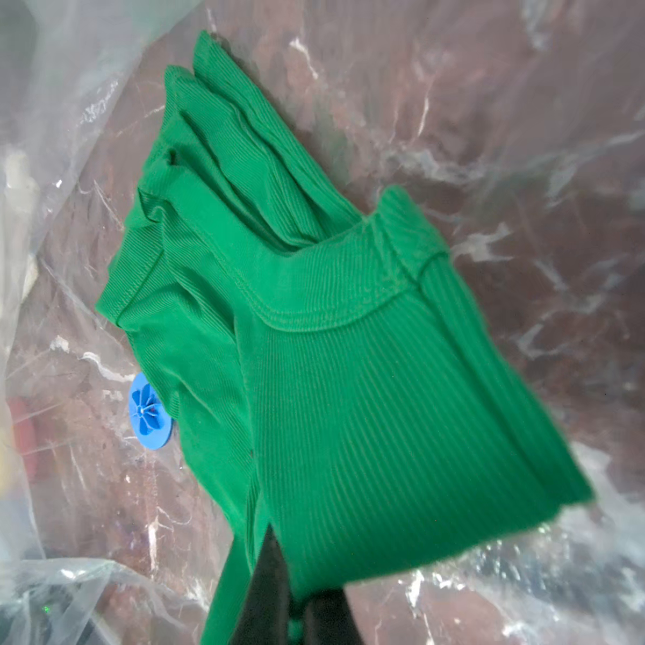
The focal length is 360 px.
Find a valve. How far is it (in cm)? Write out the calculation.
Position in the image: (148, 411)
Endpoints: (130, 388), (164, 445)
Span in the image = √((164 − 130)² + (445 − 388)²) = 66 px
Real span ≈ 5.3 cm
Depth = focal length × real span / span in the image = 360 × 5.3 / 66 = 28.9 cm
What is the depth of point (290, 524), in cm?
8.5
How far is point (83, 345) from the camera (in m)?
0.342
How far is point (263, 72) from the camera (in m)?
0.198
